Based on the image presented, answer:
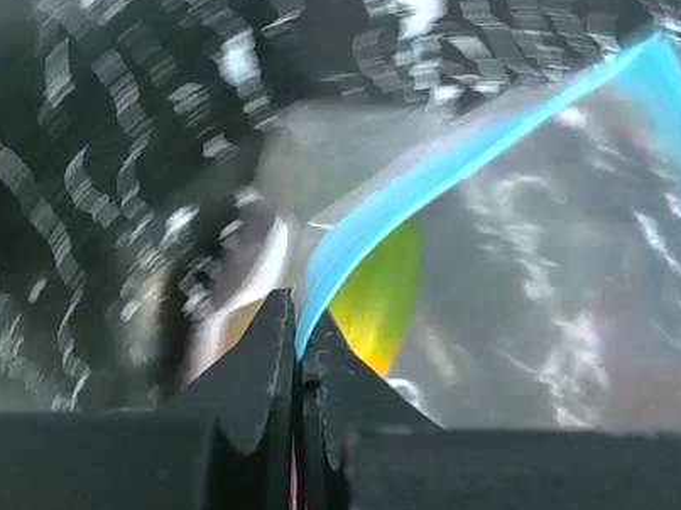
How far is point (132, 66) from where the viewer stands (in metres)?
0.355

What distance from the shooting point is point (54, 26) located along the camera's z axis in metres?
0.339

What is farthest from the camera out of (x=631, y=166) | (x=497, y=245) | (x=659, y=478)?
(x=631, y=166)

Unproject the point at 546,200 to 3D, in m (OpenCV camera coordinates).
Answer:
(0.142, -0.038, 0.459)

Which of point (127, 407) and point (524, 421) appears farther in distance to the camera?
point (524, 421)

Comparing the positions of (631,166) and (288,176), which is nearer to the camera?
(288,176)

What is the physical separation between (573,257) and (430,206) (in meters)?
0.118

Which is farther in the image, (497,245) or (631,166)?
(631,166)

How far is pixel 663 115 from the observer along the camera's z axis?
491 mm

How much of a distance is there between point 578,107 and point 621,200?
0.075 m

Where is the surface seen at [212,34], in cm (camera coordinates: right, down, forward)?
(-7.4, -12.7, 37.1)

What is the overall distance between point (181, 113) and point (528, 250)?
246 mm

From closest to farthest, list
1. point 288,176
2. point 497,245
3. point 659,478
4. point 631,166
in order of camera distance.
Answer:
1. point 659,478
2. point 288,176
3. point 497,245
4. point 631,166

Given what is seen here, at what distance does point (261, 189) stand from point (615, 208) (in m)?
0.265

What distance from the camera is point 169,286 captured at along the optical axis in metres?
0.363

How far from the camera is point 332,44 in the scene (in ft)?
1.311

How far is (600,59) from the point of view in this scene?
18.84 inches

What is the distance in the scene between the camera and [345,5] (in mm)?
403

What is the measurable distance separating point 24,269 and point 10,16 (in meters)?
0.133

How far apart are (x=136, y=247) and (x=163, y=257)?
0.62 inches

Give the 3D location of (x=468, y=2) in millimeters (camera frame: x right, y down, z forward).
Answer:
(86, -169, 437)

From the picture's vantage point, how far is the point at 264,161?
1.255 feet

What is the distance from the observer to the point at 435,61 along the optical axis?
42.6cm
